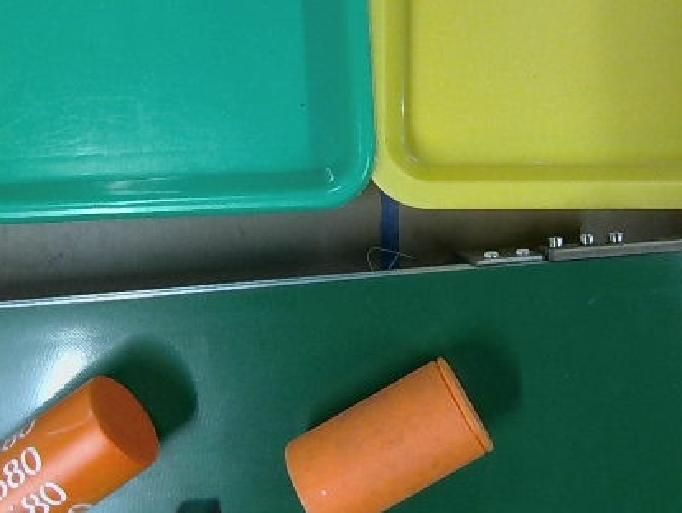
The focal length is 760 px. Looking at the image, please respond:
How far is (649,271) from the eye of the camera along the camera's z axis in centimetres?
34.7

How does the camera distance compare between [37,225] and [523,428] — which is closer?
[523,428]

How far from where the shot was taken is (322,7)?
39.9cm

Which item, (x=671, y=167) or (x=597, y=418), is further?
(x=671, y=167)

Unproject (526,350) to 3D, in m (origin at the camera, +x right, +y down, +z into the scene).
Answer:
(0.087, 0.044, 0.355)

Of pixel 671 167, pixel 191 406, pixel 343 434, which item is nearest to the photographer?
pixel 343 434

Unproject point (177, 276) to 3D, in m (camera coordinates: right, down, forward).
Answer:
(-0.090, 0.011, 0.427)

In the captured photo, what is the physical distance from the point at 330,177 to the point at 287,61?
0.07 metres

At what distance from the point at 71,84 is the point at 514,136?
0.783 ft

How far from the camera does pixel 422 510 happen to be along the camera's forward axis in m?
0.36

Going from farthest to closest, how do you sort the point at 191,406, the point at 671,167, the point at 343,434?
the point at 671,167 → the point at 191,406 → the point at 343,434

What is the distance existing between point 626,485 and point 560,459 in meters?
0.03

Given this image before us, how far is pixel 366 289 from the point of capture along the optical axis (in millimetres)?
355

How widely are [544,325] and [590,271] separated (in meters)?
0.03

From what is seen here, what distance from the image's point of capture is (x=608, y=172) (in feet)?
1.31

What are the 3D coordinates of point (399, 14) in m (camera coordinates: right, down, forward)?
(0.031, -0.128, 0.396)

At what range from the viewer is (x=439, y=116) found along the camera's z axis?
16.06 inches

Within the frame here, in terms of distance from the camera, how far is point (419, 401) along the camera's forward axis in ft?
1.10

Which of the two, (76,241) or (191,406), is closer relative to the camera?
(191,406)

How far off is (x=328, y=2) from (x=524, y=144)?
0.424ft

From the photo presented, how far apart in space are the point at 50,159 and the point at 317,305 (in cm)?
17.4

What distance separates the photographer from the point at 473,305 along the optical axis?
0.35 m

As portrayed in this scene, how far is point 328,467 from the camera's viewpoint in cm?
33.6
